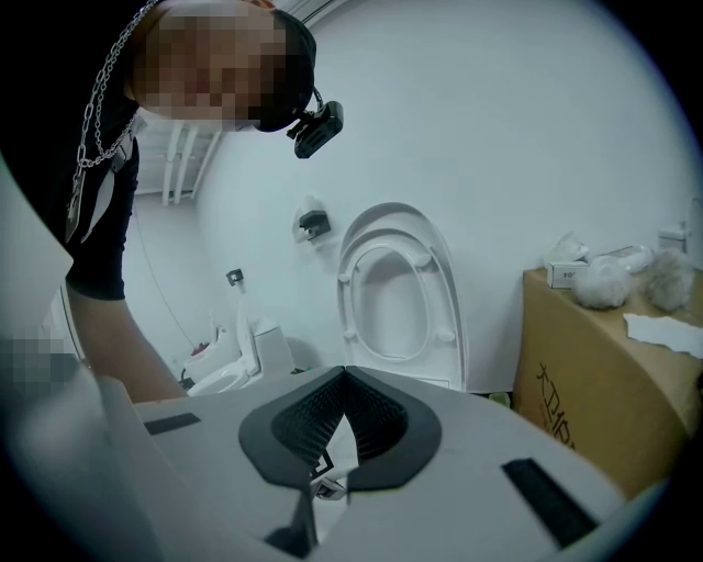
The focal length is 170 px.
How far away does the surface at (422, 295) sit from the point where this was shot? Answer: 43.4 cm.
If I'm looking through this camera, how far away is the surface at (231, 259)? Answer: Its depth is about 140.4 cm.
Nearer to camera: the surface at (280, 190), or the surface at (243, 206)? Answer: The surface at (280, 190), I think.
Can you tell how far the surface at (420, 204) is from the camera? Answer: Roughly 53.1 cm.
